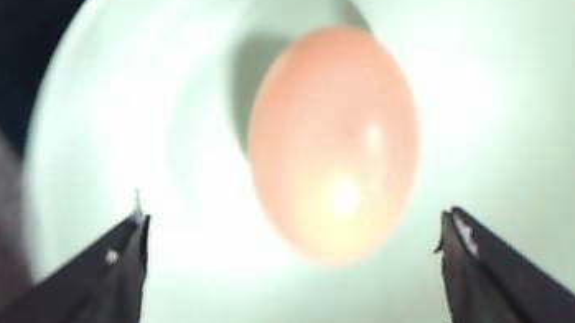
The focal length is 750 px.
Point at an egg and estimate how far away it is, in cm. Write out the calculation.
Position in the image: (335, 112)
Opposite edges: (332, 27), (332, 262)
Size in the image = 262 - 27 = 235 px
True size ~ 6.0 cm
Depth = focal length * true size / size in the image = 750 * 6.0 / 235 = 19.1 cm
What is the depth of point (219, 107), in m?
0.214
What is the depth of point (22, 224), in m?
0.206
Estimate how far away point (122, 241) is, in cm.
11.4
